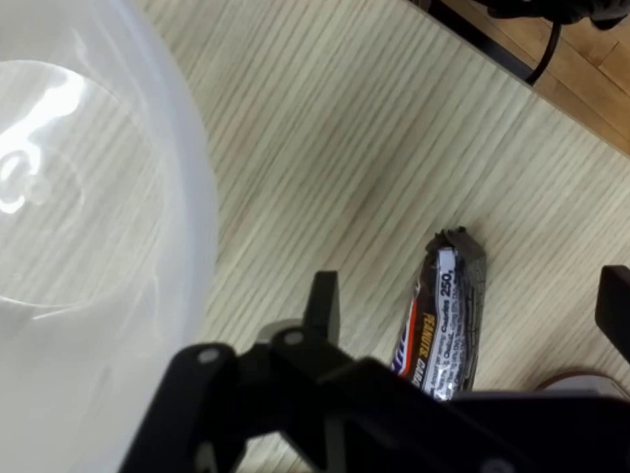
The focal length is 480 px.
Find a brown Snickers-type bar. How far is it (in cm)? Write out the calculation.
Location: (443, 325)
Opposite edges: (410, 305), (482, 319)
Size in the image = sqrt((482 - 410)**2 + (319 - 305)**2) = 73 px
Real size ~ 2.9 cm
Distance = focal length * real size / size in the image = 480 * 2.9 / 73 = 19.1 cm
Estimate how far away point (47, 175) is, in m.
0.206
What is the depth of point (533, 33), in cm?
85.2
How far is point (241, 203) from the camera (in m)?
0.209
